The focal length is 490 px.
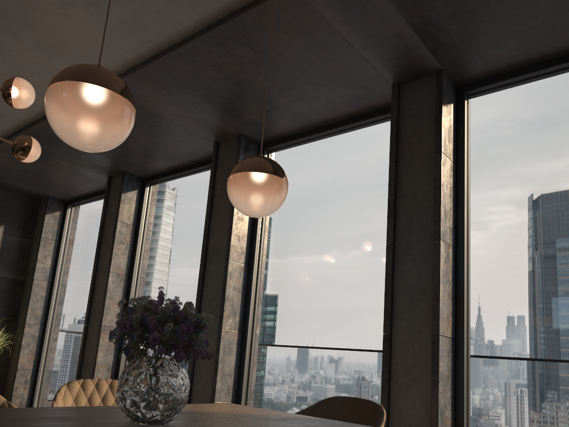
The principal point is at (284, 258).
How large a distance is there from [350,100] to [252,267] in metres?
1.67

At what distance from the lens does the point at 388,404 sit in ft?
10.2

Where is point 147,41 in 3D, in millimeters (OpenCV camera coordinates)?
(-944, -1495, 3382)

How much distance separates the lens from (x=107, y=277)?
5.53 meters

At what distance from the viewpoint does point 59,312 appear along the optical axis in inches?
263

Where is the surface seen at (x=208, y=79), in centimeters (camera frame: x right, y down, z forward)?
(-58, -135, 370)

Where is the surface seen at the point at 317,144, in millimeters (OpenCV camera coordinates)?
(287, -1009, 4336)

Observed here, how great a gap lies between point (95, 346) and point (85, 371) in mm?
298

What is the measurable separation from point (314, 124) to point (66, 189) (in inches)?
156

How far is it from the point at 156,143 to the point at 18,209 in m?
3.25

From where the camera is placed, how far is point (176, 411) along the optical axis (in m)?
1.44

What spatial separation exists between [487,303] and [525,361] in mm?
410

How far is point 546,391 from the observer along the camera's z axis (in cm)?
282

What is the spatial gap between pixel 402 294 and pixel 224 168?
2243 millimetres

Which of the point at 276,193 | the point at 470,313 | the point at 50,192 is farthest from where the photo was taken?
the point at 50,192

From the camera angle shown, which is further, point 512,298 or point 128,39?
point 128,39

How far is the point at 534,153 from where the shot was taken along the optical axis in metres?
3.14

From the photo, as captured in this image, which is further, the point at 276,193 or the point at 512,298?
the point at 512,298

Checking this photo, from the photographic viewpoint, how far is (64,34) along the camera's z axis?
3.38 meters

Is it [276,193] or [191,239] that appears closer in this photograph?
[276,193]

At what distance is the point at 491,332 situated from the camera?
3.08 metres

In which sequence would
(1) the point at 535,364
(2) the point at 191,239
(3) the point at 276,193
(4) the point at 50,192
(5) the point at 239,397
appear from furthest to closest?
1. (4) the point at 50,192
2. (2) the point at 191,239
3. (5) the point at 239,397
4. (1) the point at 535,364
5. (3) the point at 276,193

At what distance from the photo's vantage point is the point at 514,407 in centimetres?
291
